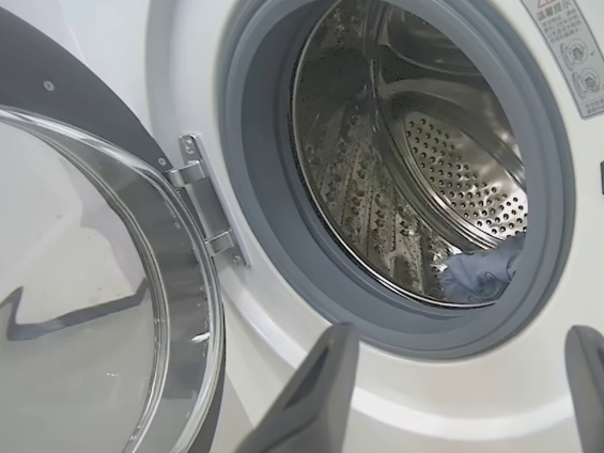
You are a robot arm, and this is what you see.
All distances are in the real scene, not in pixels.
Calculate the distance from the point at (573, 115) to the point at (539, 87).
2.8 cm

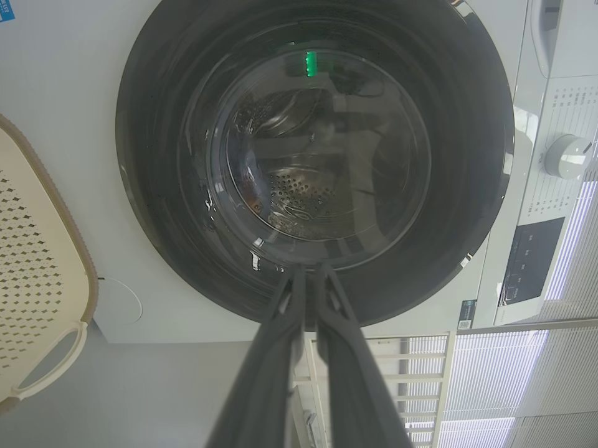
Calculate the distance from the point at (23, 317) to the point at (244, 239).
31.6 cm

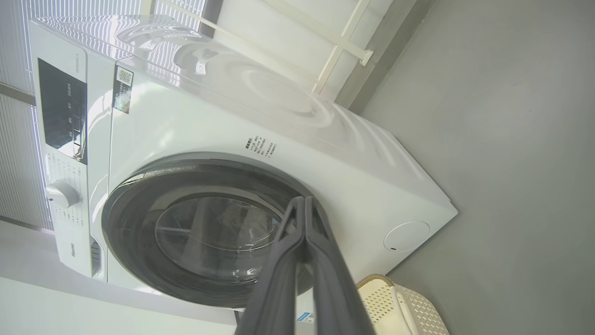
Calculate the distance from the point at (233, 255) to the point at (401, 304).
41.7 cm

